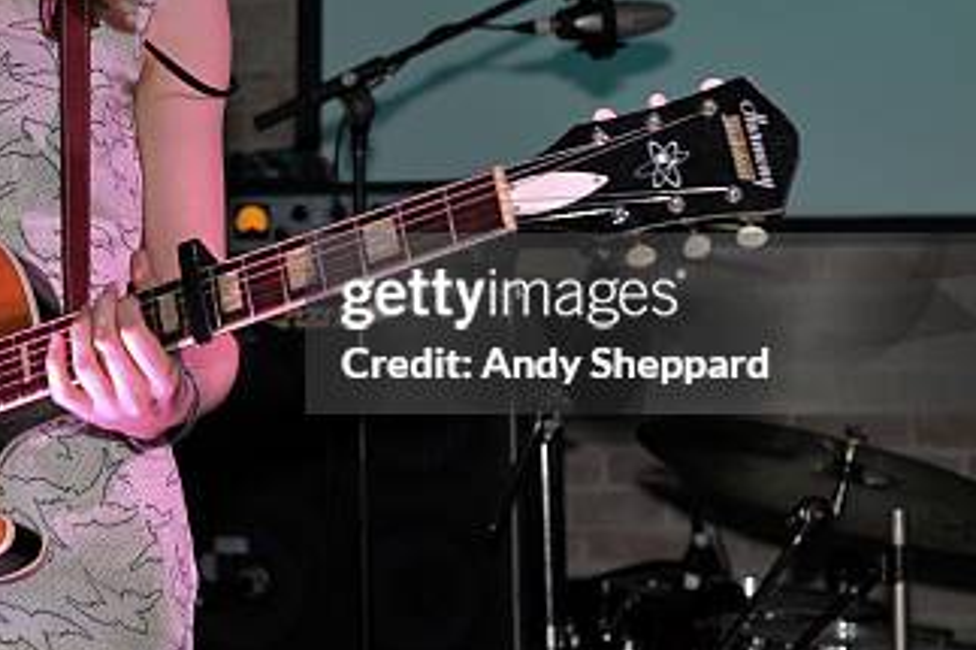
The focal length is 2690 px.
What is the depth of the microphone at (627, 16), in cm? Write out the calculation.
Opposite edges: (499, 26), (671, 26)
True size parallel to the image plane ≈ 31.6 cm
Size in the image = 671 - 499 = 172 px
Depth = focal length × true size / size in the image = 2690 × 31.6 / 172 = 494.2 cm
